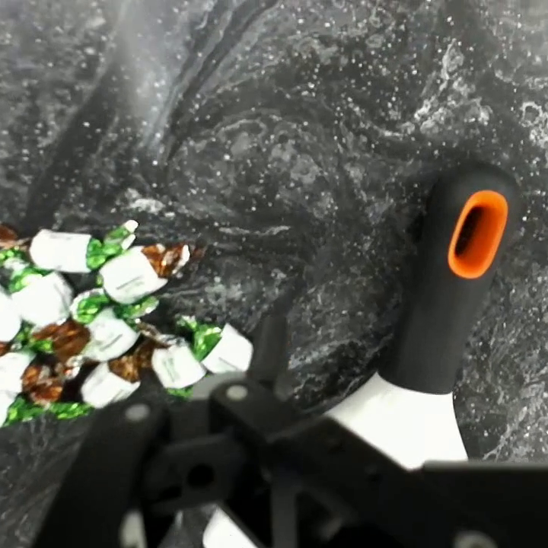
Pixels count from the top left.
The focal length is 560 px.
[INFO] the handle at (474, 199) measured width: 3.0 centimeters
